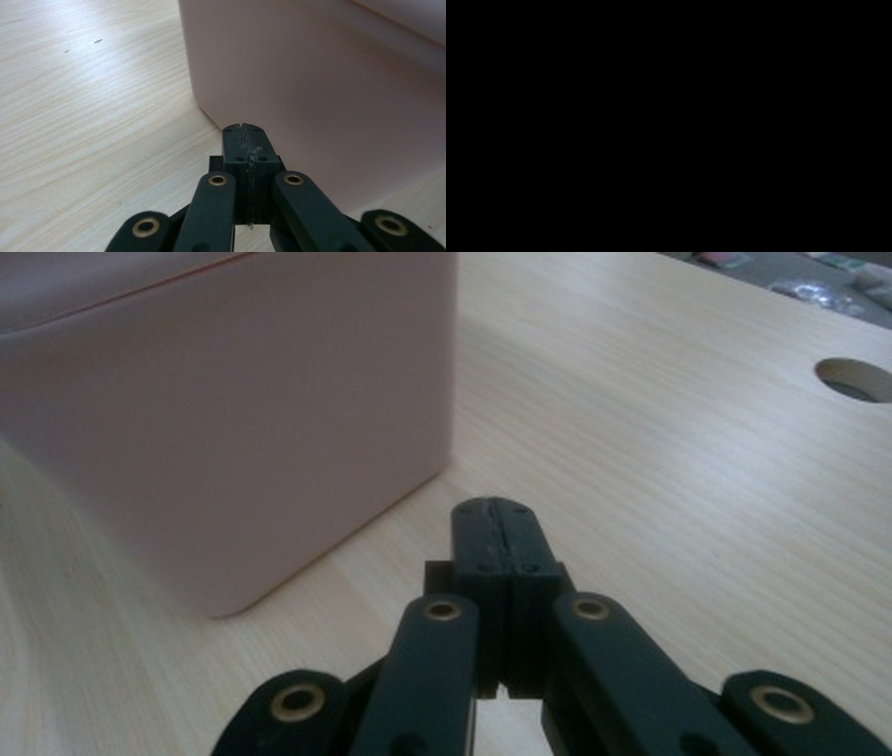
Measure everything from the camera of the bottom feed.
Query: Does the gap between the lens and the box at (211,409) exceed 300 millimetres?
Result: No
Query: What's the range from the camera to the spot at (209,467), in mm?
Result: 143 millimetres
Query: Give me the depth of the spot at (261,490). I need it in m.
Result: 0.162 metres
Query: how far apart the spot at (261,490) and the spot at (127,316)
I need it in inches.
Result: 2.7 inches
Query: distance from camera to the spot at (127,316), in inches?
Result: 4.2 inches
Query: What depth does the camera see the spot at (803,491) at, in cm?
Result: 22.9 centimetres
